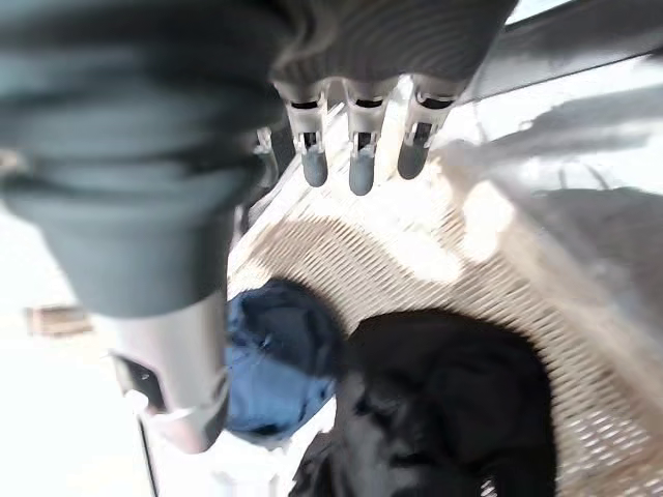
Where along the depth axis is the point at (249,333), counting from the camera?
366 millimeters
How far would I have to move to get from the point at (363,207) to the point at (335,343) in a straight line?
146 millimeters
Camera-to-point at (586,214) range?
250 millimeters
Range to the point at (573,216)?
253 millimeters
Say the depth of the point at (335,343).
348 millimeters
Which lies at the greater depth: the point at (363,207) or the point at (582,350)?
The point at (363,207)
From where this photo was taken, how far away is the point at (115,347)?
65 millimeters
